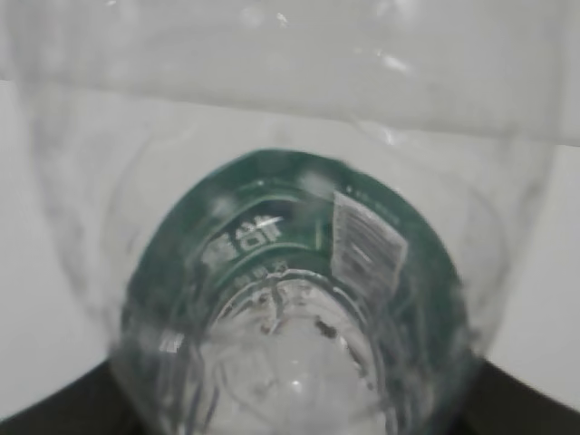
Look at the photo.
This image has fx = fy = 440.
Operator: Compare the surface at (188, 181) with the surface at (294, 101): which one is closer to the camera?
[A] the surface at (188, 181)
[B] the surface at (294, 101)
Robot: A
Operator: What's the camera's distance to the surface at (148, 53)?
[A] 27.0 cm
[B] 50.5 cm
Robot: B
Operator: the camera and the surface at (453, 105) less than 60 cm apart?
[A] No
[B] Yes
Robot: B
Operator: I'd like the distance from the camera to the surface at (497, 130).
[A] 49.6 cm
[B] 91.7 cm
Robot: A
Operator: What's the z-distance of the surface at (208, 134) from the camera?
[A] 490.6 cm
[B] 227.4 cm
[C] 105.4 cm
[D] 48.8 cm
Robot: D
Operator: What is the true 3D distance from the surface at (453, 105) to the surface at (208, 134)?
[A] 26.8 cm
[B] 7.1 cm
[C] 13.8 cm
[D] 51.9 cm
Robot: A
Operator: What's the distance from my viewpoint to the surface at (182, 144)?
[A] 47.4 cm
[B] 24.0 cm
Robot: A
